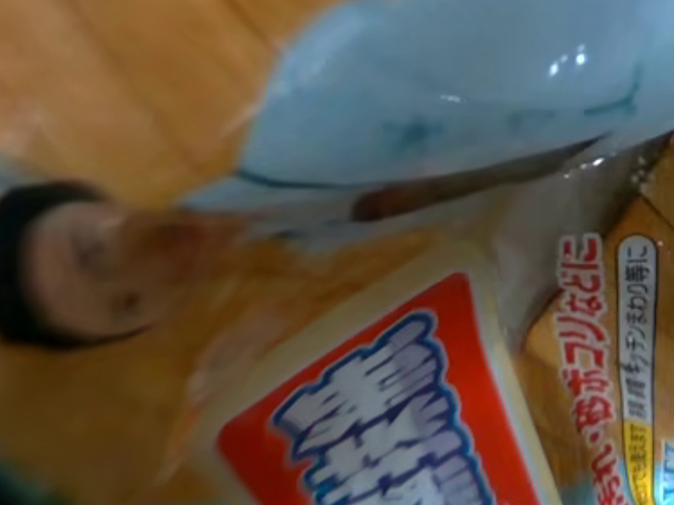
Prompt: Estimate how far from the lens pixel [193, 504] is.
[1] 12.4 centimeters
[2] 8.4 centimeters
[3] 18.1 centimeters
[4] 26.6 centimeters
Response: 2

Prompt: What distance separates pixel [615, 347] from the camera?
[1] 14.3 centimeters
[2] 5.5 centimeters
[3] 8.9 centimeters
[4] 23.0 centimeters
Response: 3

Prompt: Check whether the distance from the camera to pixel [245, 317] exceeds 15 centimeters.
[1] No
[2] Yes
Response: 1

Prompt: How far from the camera would you say pixel [425, 504] is?
[1] 5.6 centimeters
[2] 9.8 centimeters
[3] 3.2 centimeters
[4] 17.1 centimeters
Response: 2

Prompt: Tell me if pixel [498, 495] is farther away than pixel [207, 423].
[1] Yes
[2] No
Response: 1

